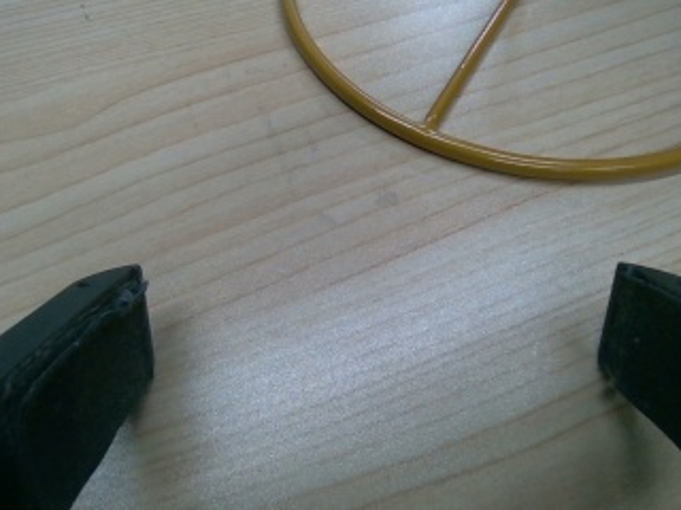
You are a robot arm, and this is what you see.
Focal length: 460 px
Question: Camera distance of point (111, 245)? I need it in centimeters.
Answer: 11.3 centimetres.

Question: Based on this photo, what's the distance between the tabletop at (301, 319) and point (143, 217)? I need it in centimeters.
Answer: 4.9 centimetres.

